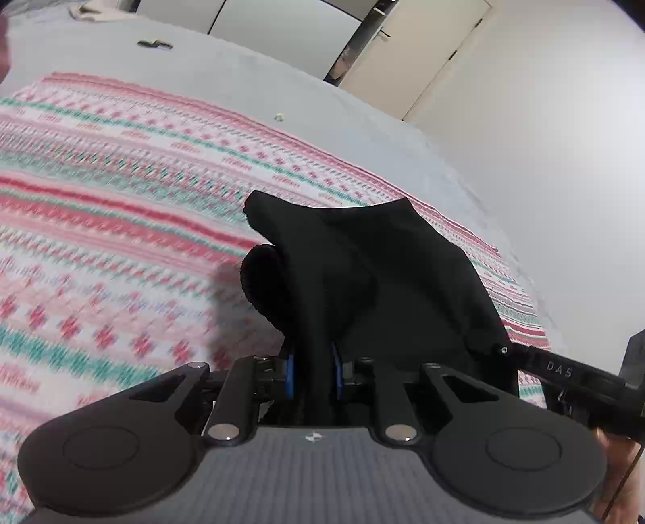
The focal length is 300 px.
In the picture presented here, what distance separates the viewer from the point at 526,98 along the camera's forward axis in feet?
4.521

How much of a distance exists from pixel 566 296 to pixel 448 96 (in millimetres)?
1942

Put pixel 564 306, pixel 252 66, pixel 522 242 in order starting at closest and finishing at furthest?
pixel 252 66
pixel 564 306
pixel 522 242

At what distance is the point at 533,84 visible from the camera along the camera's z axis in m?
1.307

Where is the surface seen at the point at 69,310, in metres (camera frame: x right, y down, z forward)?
(-0.165, 0.024, 0.154)

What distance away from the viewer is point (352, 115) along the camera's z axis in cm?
96.5

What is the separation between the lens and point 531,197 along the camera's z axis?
1359mm

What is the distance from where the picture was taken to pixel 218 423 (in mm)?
62

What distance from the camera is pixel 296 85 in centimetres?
89.3

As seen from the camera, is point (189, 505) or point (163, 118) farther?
point (163, 118)

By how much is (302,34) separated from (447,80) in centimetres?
145.4

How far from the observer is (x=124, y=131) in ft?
1.027

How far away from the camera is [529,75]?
133.4 cm

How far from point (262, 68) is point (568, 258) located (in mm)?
1624

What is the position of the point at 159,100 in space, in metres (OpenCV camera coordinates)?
(-0.260, -0.298, 0.401)

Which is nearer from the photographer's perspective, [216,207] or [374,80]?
[216,207]

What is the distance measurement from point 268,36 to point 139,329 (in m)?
2.035

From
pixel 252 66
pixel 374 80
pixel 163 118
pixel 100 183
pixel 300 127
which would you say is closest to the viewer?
pixel 100 183

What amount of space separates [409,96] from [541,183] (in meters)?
1.580

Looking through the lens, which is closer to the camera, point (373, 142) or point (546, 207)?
point (373, 142)

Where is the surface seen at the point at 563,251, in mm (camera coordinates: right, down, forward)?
(1301, -122, 1138)

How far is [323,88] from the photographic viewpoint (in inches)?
42.26

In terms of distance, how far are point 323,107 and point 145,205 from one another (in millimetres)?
761
